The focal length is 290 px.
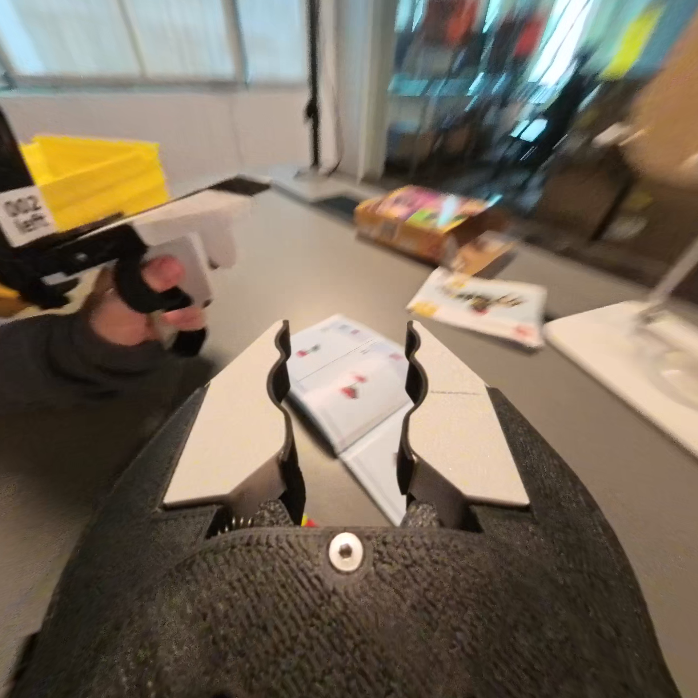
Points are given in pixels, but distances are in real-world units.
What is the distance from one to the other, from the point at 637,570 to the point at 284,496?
0.212 meters

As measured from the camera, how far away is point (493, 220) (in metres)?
0.458

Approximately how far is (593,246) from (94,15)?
3679mm

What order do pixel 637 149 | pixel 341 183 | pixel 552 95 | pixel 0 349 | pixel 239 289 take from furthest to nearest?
1. pixel 552 95
2. pixel 341 183
3. pixel 239 289
4. pixel 637 149
5. pixel 0 349

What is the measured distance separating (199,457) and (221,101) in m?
3.266

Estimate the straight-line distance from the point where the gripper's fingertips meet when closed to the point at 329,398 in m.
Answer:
0.090

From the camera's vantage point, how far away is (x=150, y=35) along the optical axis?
79.98 inches

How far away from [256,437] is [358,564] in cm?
3.9

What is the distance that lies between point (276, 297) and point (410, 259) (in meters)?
0.207

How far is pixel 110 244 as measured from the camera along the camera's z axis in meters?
0.162

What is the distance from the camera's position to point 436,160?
11.755ft

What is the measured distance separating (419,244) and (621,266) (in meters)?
2.375

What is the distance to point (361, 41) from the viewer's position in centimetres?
257.4

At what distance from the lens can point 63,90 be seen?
188.7 cm

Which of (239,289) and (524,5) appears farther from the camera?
(524,5)

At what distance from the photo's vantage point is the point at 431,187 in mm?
3212

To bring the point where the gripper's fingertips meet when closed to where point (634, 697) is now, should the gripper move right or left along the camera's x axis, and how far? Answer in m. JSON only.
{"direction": "right", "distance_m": 0.037}

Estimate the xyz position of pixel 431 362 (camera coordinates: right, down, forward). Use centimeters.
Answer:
(2.9, 0.5, 10.4)

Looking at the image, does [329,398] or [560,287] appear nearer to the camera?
[329,398]

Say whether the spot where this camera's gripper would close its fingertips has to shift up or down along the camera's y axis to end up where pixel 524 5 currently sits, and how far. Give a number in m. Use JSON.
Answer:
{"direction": "up", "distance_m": 4.694}

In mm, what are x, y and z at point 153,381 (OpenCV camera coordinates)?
(-171, 28, 256)

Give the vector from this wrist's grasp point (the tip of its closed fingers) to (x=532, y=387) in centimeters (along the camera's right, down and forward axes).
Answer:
(16.7, 4.8, 11.3)

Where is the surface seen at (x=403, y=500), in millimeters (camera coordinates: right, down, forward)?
(35, 98, 190)

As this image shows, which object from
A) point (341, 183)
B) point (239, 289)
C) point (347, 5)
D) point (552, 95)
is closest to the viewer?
point (239, 289)

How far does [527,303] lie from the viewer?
33.5 cm

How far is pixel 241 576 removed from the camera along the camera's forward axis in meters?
0.047

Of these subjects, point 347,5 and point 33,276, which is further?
point 347,5
